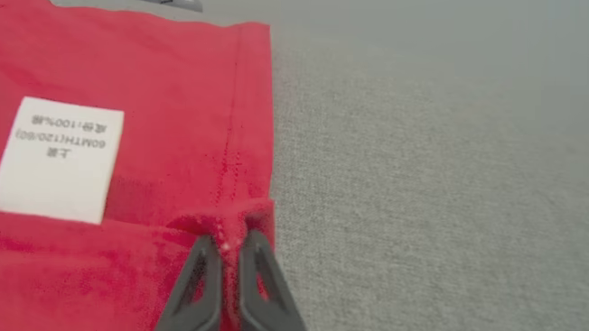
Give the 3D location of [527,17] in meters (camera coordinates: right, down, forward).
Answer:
(0.267, -0.171, 0.579)

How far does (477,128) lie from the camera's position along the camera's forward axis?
0.230m

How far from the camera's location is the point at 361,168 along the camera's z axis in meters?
0.182

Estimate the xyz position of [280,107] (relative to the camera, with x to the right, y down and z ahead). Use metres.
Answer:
(-0.007, -0.025, 0.203)

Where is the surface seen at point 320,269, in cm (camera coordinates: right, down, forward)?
(0.8, 3.2, 13.7)

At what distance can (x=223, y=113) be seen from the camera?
0.178 m

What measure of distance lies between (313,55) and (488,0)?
39.9cm

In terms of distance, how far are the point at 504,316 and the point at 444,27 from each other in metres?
0.509

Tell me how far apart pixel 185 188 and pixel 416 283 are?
0.257ft

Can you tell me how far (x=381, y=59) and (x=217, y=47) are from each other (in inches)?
4.02

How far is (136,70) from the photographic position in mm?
186

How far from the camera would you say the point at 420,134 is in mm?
212

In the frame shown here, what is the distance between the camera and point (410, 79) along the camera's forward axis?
10.23 inches

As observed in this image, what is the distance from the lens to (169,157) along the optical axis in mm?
150

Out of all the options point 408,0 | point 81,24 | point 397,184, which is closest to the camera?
point 397,184

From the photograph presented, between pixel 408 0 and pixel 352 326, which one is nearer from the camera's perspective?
pixel 352 326

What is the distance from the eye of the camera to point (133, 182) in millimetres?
137

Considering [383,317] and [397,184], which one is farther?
[397,184]

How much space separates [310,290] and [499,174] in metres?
0.112

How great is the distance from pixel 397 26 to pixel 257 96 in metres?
0.449

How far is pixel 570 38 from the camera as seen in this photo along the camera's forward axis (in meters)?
0.594

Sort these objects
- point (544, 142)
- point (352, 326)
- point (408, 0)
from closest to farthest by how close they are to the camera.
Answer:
1. point (352, 326)
2. point (544, 142)
3. point (408, 0)

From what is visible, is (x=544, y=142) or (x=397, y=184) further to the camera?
(x=544, y=142)
